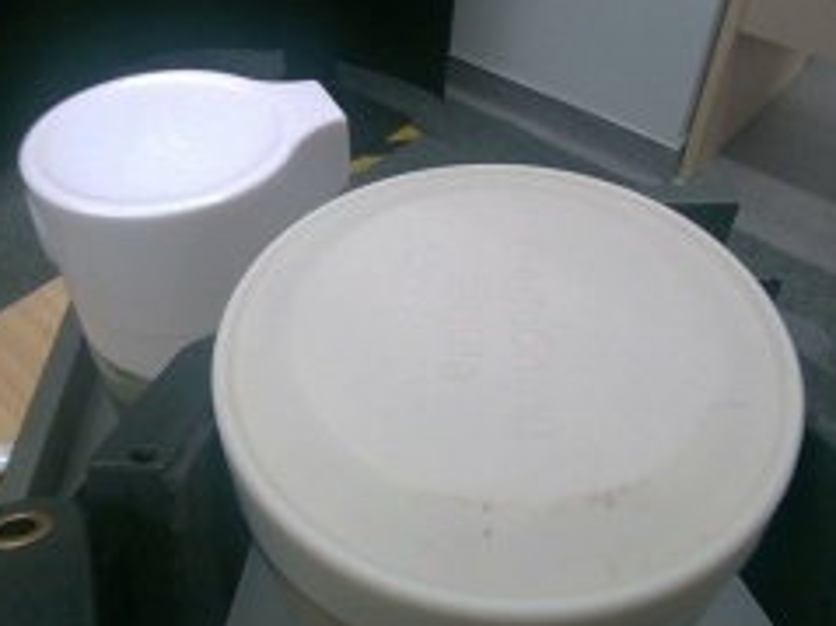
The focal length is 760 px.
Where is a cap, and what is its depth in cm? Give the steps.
Position in the image: (508, 382)
Opposite edges: (229, 456), (795, 456)
Apparent size = 795 - 229 = 566 px
Real size: about 5.1 cm
Depth = focal length * real size / apparent size = 760 * 5.1 / 566 = 6.8 cm
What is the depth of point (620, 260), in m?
0.084
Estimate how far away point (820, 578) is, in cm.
7.7
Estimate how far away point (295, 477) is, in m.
0.066
